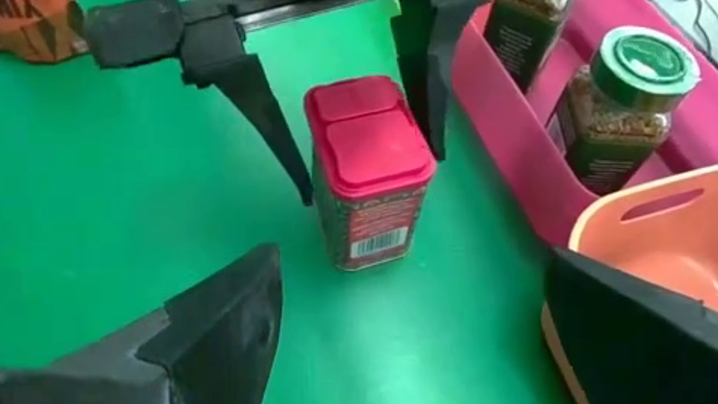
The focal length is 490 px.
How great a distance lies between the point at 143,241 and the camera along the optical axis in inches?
10.95

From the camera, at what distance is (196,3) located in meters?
0.183

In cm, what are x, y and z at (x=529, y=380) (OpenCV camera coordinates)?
(8.7, 9.1, 25.0)

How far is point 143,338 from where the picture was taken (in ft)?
0.214

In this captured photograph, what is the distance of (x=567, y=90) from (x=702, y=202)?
0.086 m

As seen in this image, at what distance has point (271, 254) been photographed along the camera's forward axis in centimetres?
9.9

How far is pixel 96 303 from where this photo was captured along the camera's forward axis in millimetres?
259

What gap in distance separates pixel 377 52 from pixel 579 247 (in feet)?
0.727

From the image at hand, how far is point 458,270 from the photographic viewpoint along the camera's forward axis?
279 mm

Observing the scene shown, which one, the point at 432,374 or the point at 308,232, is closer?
the point at 432,374

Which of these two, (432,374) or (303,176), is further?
(432,374)

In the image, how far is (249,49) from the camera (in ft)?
1.188

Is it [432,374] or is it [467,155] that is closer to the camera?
[432,374]

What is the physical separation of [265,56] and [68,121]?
137 millimetres

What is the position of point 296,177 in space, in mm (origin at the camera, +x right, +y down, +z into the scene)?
(-28, -11, 223)

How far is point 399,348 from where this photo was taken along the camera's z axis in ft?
0.837

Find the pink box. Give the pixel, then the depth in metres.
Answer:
(367, 189), 0.211 metres

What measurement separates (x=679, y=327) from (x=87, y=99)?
35.7 cm
